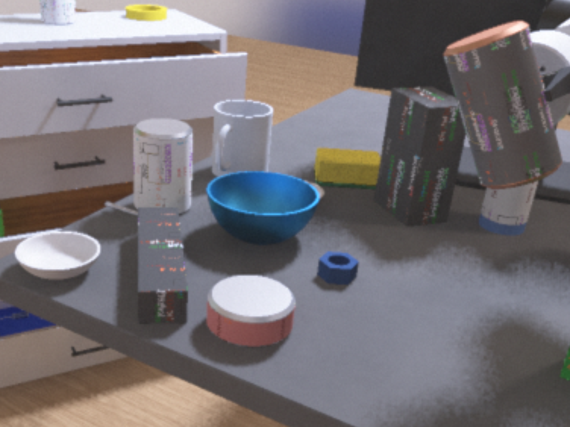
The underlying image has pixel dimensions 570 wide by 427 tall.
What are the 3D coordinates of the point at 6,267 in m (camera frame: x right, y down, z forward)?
(-0.304, 0.058, 0.760)

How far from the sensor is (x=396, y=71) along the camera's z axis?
44.87 inches

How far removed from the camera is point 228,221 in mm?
825

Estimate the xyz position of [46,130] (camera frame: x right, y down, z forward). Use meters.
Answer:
(-0.493, -0.171, 1.460)

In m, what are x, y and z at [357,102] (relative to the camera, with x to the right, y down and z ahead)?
(0.144, -0.224, 1.486)

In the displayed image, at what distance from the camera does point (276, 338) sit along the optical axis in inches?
26.26

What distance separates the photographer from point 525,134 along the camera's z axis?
588mm

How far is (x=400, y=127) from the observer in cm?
94.1

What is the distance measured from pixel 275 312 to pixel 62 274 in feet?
0.760

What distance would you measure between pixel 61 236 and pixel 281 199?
0.284 m

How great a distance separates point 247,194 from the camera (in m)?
0.926

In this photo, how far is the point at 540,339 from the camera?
72.5 cm

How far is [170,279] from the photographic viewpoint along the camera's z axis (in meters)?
0.695

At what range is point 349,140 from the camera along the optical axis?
1.258 m
